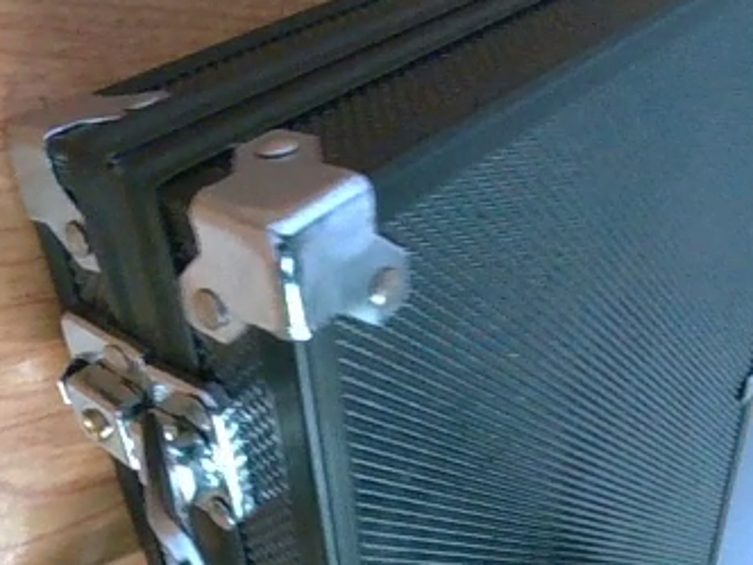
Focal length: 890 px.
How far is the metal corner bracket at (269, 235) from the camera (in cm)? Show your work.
True span ≈ 2.3 cm
Endpoints: (197, 237), (378, 232)
Apparent span = √((378 - 197)² + (237 - 232)²) = 181 px
Depth = focal length · true span / apparent span = 890 · 2.3 / 181 = 11.3 cm
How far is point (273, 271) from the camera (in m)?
0.105
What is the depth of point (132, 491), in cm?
17.7
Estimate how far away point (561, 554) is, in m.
0.218
